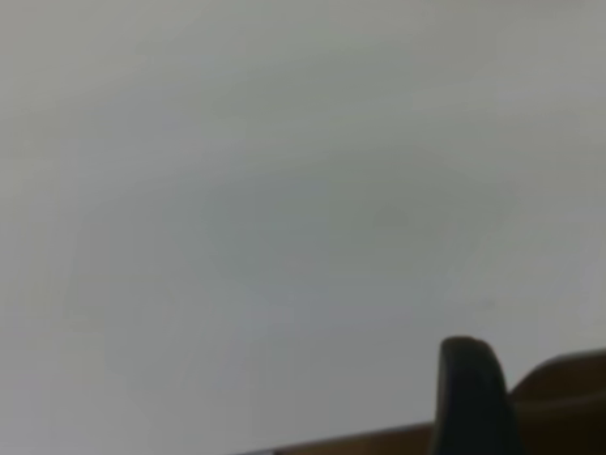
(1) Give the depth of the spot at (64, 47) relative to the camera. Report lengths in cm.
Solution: Close to 56.1 centimeters.
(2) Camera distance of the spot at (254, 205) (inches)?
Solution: Its depth is about 19.7 inches.
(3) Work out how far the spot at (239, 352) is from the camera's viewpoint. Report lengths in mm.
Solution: Roughly 473 millimeters.
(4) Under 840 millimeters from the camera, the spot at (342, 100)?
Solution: Yes.
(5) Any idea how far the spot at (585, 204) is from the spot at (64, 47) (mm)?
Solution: About 362 millimeters, straight-line.
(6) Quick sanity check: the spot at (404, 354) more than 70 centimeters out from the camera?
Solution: No.
